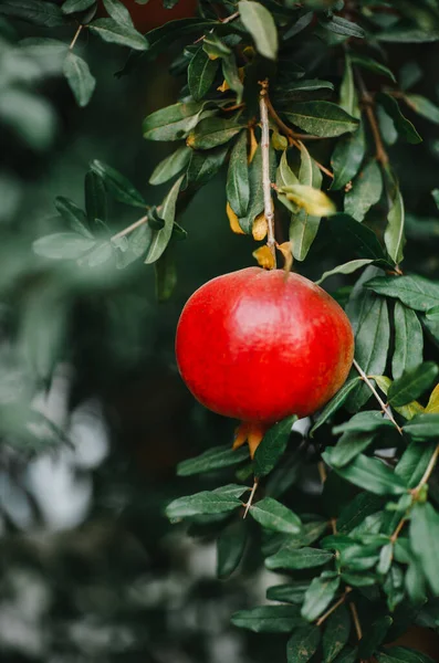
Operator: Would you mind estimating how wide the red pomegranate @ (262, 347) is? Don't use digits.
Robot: Eight centimetres
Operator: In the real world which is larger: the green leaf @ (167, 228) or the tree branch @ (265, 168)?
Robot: The tree branch
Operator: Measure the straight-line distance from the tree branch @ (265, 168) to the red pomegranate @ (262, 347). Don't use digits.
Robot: Ten centimetres
